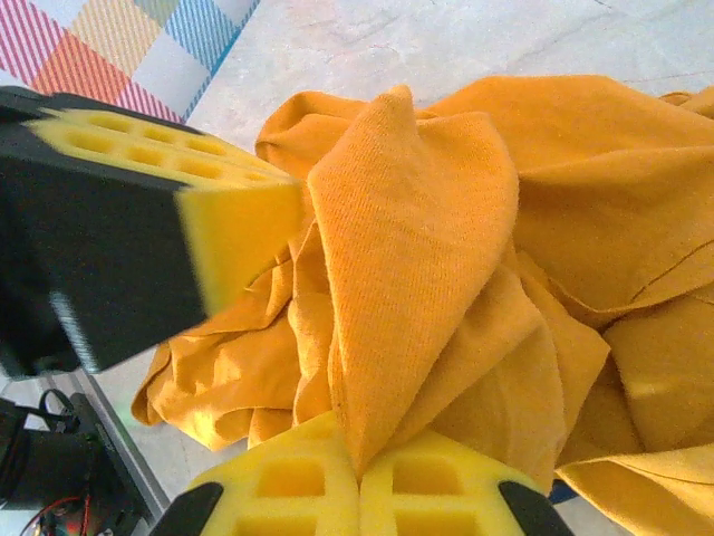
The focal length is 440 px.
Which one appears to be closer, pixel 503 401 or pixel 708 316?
pixel 503 401

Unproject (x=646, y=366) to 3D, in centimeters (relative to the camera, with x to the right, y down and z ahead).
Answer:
(11.4, 3.8, 16.8)

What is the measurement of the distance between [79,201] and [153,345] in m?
0.040

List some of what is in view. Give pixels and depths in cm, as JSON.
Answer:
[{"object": "t-shirt", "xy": [446, 256], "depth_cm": 8.4}]

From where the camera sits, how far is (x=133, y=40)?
60.6 cm

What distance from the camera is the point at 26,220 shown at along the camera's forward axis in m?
0.088

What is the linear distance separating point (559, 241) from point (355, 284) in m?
0.174

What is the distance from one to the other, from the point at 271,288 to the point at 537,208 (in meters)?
0.189

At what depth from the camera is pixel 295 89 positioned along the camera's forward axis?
477 millimetres

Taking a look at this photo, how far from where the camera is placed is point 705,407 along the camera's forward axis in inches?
6.07

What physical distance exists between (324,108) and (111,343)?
213 millimetres

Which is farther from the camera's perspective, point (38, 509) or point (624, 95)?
point (38, 509)

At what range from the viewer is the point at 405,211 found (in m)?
0.087

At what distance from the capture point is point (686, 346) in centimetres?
16.0

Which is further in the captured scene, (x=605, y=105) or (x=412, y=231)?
(x=605, y=105)

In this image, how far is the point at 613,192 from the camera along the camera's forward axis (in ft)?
0.626

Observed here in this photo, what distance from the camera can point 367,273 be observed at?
76mm

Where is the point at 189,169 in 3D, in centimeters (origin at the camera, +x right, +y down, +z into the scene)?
(-4.1, -2.5, 10.9)
